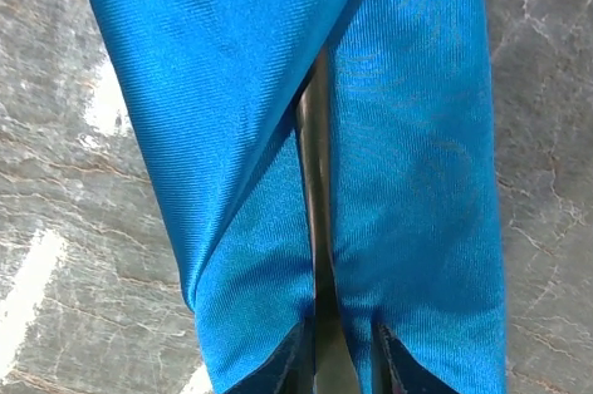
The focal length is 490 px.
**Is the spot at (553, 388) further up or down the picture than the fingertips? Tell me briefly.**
The spot at (553, 388) is further down in the picture.

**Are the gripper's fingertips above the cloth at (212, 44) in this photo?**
No.

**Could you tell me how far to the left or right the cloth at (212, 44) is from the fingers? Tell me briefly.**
It comes to 29 mm left.

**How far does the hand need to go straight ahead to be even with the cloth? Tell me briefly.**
Approx. 31 mm.

